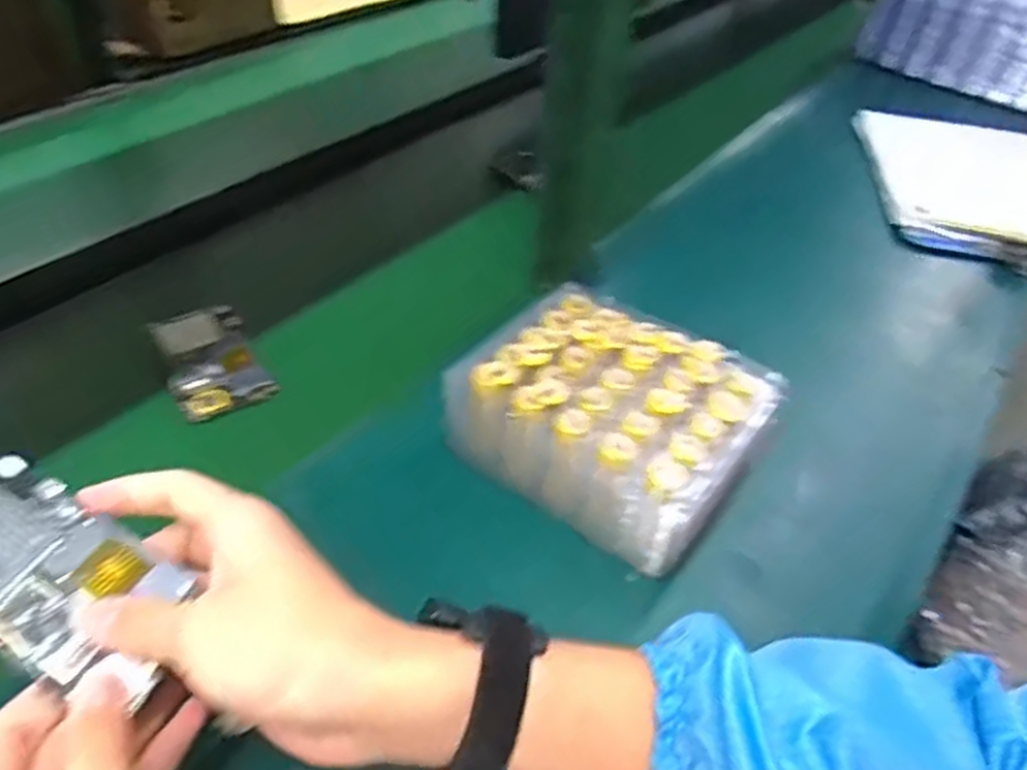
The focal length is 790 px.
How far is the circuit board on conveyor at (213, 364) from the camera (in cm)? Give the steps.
Opposite edges: (196, 309), (231, 411)
Real span: about 8.3 cm
Span in the image = sqrt((231 - 196)^2 + (411 - 309)^2) = 108 px
Depth = focal length * real span / span in the image = 790 * 8.3 / 108 = 60.7 cm
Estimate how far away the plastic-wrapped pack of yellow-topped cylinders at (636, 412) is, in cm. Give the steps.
Opposite edges: (458, 360), (708, 522)
Real span: about 19.5 cm
Span in the image = sqrt((708 - 458)^2 + (522 - 360)^2) = 298 px
Depth = focal length * real span / span in the image = 790 * 19.5 / 298 = 51.7 cm
